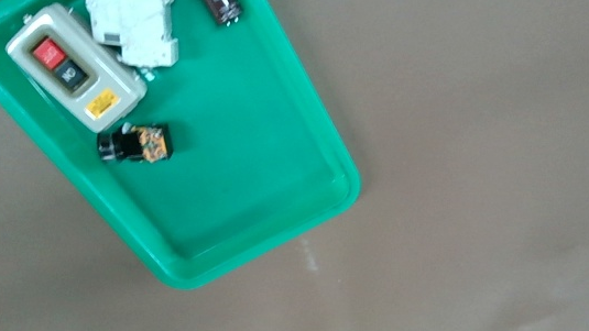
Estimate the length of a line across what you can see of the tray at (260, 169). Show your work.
True size ~ 25.9 cm
Edge pixels: (55, 162), (286, 39)
Apparent size = sqrt((286 - 55)**2 + (162 - 39)**2) = 262 px
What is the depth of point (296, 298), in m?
0.573
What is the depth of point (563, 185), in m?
0.545
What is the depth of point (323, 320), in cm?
59.6
